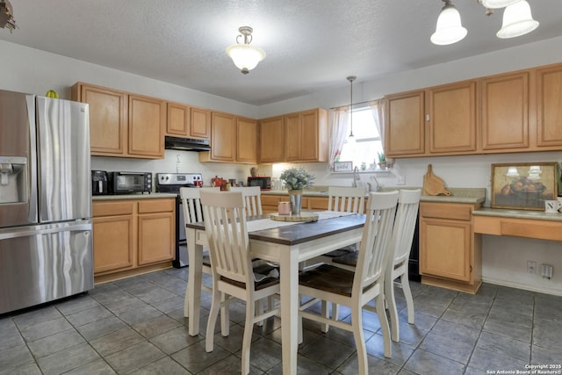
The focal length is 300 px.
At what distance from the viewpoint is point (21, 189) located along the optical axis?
248 centimetres

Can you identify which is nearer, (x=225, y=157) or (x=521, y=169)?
(x=521, y=169)

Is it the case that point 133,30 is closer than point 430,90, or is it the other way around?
point 133,30

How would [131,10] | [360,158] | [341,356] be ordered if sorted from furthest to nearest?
[360,158] → [131,10] → [341,356]

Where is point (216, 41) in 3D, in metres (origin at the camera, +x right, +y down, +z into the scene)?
(-0.64, -1.45, 2.94)

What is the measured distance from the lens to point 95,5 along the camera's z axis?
7.73 feet

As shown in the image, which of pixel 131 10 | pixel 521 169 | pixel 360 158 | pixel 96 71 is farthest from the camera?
pixel 360 158

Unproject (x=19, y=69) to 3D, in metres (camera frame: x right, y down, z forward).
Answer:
(-2.72, -1.23, 3.09)

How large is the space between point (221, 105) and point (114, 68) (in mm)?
1693

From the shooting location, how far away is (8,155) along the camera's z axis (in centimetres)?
240

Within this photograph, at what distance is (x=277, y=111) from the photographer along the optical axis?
17.3 feet

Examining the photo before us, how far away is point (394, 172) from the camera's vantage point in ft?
12.9

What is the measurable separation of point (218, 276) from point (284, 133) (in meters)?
3.30

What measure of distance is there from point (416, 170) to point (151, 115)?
136 inches

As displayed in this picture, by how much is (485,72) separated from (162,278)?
4.26 m

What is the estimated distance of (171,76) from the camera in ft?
13.0

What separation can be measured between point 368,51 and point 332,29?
0.66 meters

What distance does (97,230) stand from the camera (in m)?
3.09

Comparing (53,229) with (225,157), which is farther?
(225,157)

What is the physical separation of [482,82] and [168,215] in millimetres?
3809

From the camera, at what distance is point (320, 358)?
183 centimetres

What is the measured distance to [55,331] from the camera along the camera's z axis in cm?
218

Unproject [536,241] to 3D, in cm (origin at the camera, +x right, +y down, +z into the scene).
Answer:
(255, 54, 296)
